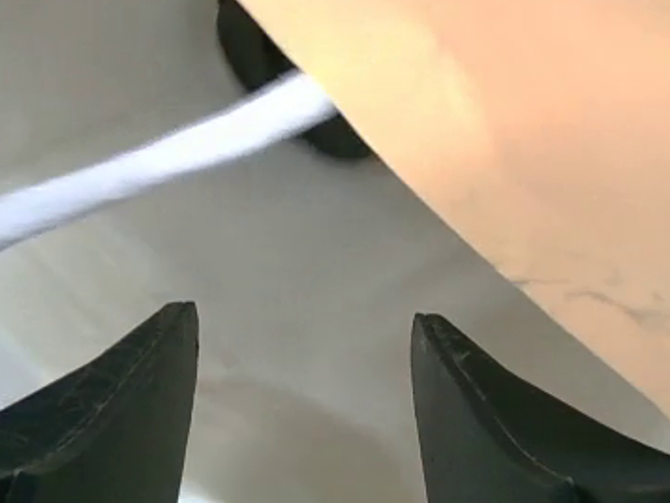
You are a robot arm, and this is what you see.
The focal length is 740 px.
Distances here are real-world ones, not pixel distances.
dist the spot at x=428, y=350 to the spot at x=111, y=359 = 5.2cm.
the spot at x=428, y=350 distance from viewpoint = 12.6cm.
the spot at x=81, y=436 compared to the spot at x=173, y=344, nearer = The spot at x=81, y=436.
